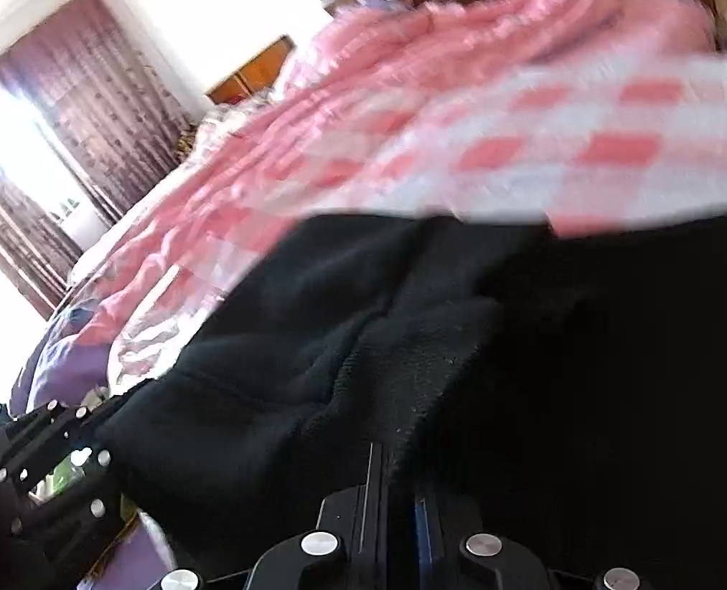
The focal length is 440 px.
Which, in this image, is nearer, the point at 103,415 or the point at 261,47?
the point at 103,415

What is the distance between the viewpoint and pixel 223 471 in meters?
0.155

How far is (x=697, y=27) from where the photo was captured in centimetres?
74.8

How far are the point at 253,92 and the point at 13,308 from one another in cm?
291.1

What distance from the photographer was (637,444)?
128 mm

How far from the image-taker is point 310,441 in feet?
0.497

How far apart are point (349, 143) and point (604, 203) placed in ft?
1.363

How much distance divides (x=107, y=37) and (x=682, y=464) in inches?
193.98

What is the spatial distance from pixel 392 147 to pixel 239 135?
1018 mm

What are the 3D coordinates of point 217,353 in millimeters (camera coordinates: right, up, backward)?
(-73, -27, -211)

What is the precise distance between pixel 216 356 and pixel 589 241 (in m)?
0.186

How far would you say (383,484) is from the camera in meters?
0.099

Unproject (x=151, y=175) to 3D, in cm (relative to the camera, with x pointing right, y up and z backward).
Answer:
(-207.0, 120.8, -389.3)

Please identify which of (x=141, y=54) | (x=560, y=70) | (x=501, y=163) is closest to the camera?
(x=501, y=163)

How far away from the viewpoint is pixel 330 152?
58.5cm

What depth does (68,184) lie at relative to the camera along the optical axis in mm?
3471

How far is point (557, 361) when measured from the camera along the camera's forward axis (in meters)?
0.163

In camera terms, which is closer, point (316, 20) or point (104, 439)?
point (104, 439)

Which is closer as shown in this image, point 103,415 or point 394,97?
point 103,415

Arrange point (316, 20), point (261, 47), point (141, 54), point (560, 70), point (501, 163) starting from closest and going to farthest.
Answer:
point (501, 163) < point (560, 70) < point (316, 20) < point (261, 47) < point (141, 54)

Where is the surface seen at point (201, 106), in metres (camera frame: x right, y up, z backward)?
(-1.615, 1.908, -3.942)

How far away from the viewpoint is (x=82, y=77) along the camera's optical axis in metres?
3.268

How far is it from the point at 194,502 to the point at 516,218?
236mm
